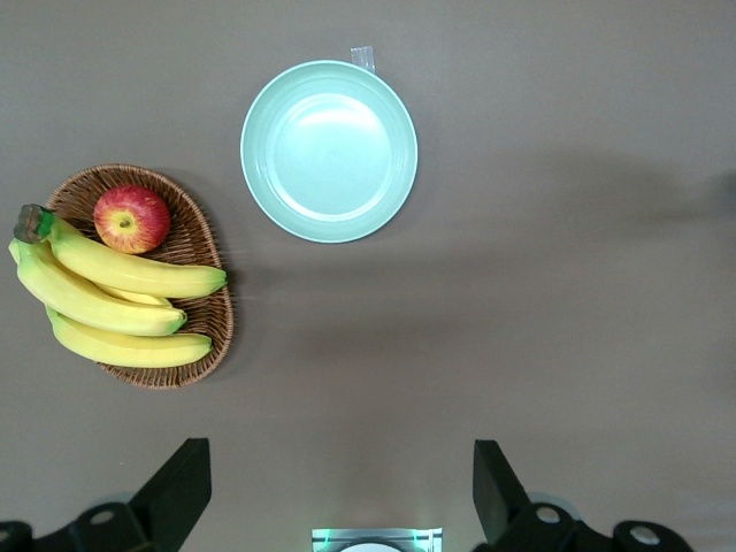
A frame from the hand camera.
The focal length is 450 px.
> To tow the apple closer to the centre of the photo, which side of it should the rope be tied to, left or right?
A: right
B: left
A
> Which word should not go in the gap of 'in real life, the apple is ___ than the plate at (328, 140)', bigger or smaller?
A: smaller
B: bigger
B
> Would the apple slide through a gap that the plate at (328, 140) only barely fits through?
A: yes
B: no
A
